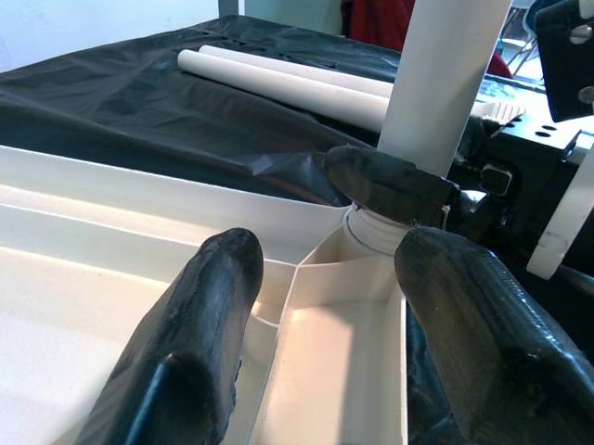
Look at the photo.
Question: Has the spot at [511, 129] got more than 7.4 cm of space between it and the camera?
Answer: Yes.

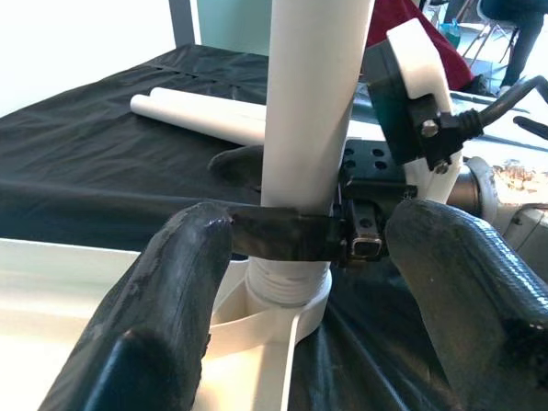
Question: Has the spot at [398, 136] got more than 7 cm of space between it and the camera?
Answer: Yes.

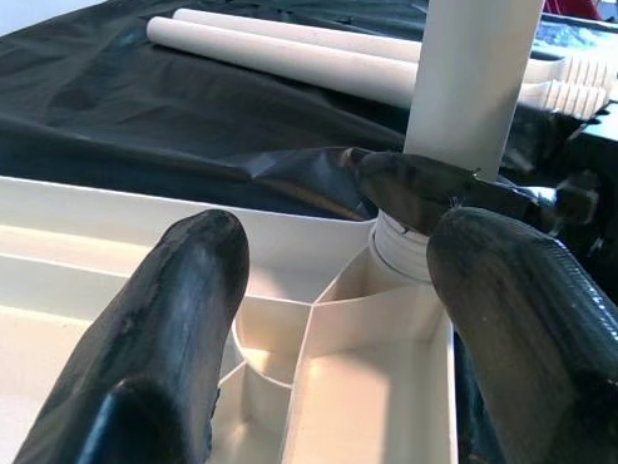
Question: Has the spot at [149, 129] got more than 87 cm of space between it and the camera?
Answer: No.

